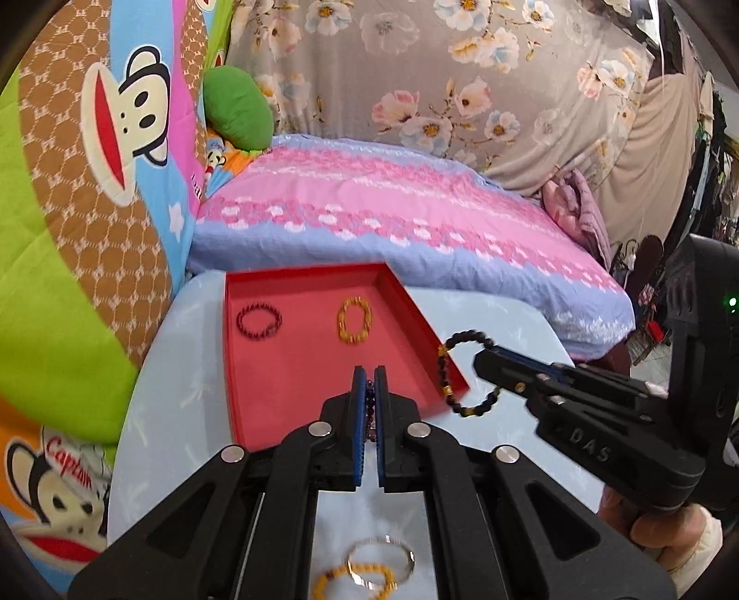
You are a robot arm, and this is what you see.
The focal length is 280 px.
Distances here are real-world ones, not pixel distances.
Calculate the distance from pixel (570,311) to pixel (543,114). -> 0.938 m
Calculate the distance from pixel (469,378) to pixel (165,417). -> 0.379 m
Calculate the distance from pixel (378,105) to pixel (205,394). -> 1.125 m
